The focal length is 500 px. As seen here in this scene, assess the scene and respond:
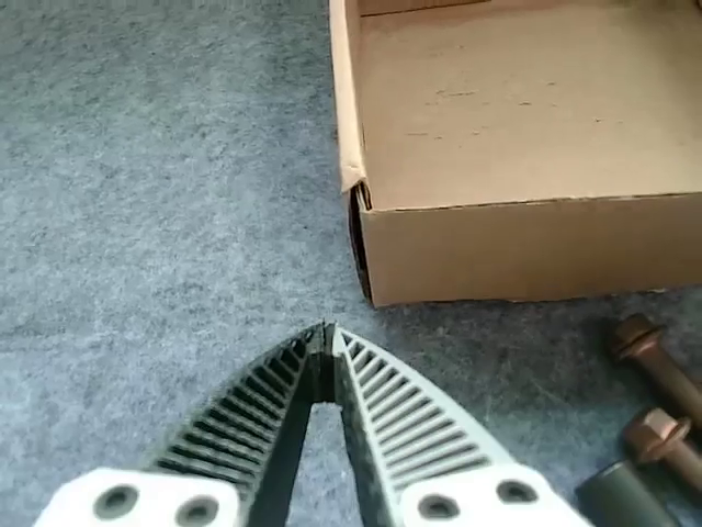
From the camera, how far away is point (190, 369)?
166 mm

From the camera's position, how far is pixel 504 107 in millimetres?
211

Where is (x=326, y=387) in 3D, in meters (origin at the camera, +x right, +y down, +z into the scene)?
(-0.004, 0.031, 0.119)

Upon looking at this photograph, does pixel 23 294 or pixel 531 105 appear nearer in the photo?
pixel 23 294

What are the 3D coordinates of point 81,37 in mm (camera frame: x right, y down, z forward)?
(-142, -119, 270)

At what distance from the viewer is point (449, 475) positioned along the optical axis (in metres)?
0.078

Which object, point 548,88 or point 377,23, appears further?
point 377,23

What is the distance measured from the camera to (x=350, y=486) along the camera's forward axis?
14.3 cm

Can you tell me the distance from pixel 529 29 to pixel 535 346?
15.7 centimetres

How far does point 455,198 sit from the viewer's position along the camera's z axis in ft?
0.620

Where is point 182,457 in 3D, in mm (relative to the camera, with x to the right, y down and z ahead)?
(-27, 34, 84)

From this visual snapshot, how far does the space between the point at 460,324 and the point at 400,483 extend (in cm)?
9.2

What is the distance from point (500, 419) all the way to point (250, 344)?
0.083 meters

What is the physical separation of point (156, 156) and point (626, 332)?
0.633 ft

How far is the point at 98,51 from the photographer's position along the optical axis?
10.34 inches

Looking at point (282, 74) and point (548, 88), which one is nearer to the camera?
point (548, 88)

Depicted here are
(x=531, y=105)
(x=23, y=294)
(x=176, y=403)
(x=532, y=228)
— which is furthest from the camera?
(x=531, y=105)

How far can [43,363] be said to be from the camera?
171 mm

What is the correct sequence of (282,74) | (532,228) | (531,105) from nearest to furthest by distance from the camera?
(532,228), (531,105), (282,74)

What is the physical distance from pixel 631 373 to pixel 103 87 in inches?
10.13

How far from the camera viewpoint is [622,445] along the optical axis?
0.143 m

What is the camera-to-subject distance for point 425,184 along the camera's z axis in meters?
0.194
